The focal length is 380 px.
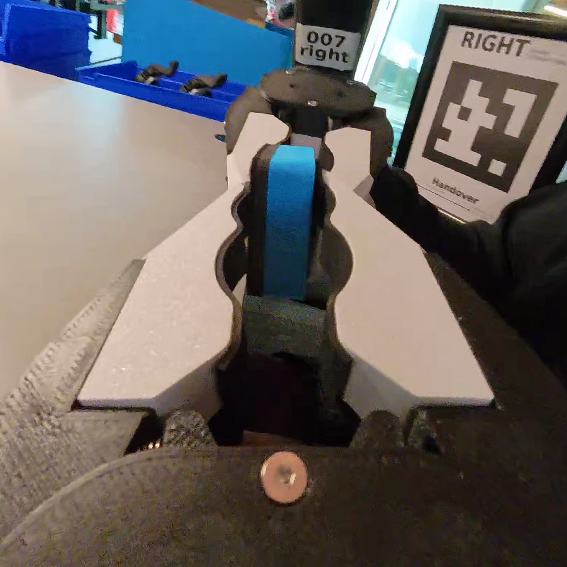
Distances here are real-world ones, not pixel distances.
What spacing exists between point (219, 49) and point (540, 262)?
70.7 cm

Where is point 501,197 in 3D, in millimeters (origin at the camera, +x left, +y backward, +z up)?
(-315, -533, 129)

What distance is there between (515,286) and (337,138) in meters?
0.244

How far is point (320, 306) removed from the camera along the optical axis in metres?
0.287

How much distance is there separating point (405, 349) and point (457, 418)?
1.4 cm

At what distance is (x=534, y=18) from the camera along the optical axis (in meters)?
0.423

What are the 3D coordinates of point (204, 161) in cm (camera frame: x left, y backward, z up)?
(9.4, -43.4, 15.0)

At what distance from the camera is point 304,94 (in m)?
0.215

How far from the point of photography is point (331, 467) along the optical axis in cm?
5.6

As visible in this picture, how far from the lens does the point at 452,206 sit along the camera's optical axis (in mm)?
595

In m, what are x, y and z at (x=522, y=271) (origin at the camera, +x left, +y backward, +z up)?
(-0.213, -0.340, 0.015)

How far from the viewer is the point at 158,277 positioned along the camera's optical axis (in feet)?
0.295

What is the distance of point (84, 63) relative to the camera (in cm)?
78.5

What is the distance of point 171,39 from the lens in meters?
0.727

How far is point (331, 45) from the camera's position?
213 mm
